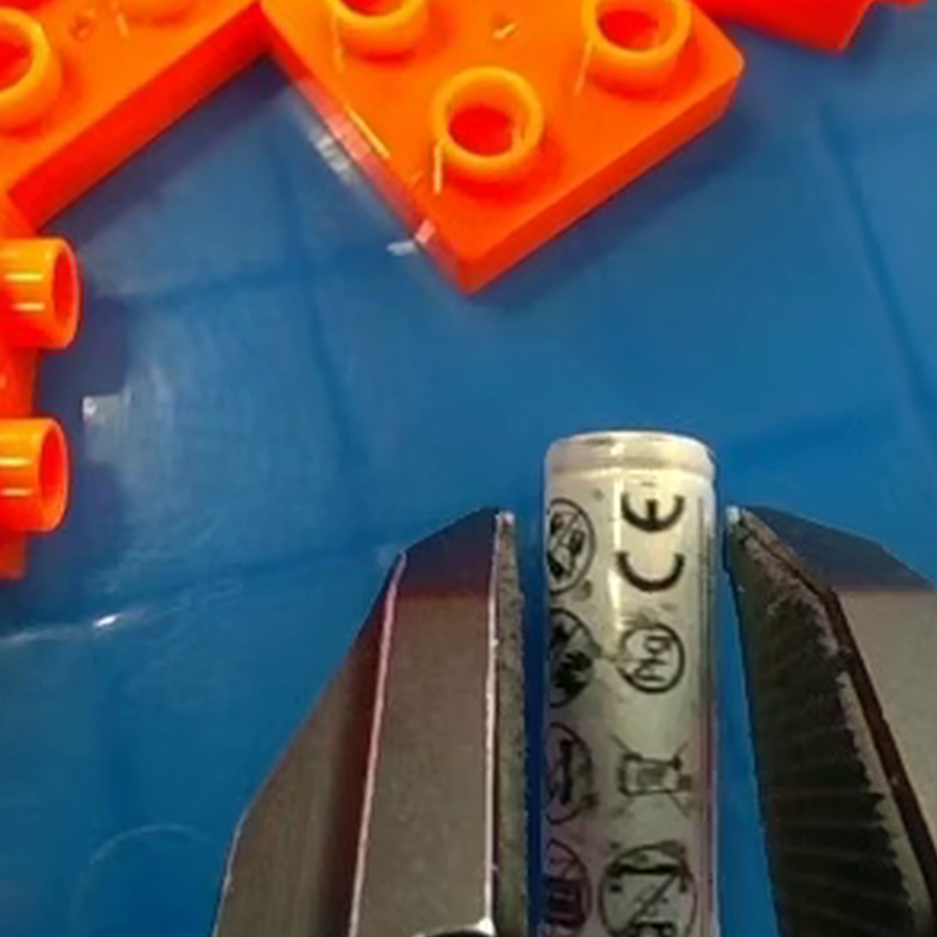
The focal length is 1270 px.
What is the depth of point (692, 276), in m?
0.127
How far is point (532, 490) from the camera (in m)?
0.122
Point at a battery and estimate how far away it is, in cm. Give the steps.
Location: (631, 737)
Edges: (545, 754), (714, 754)
Size in pixels = 714 - 545 = 169 px
True size ≈ 1.3 cm
Distance = focal length * true size / size in pixels = 1270 * 1.3 / 169 = 9.8 cm
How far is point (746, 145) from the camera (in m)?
0.131
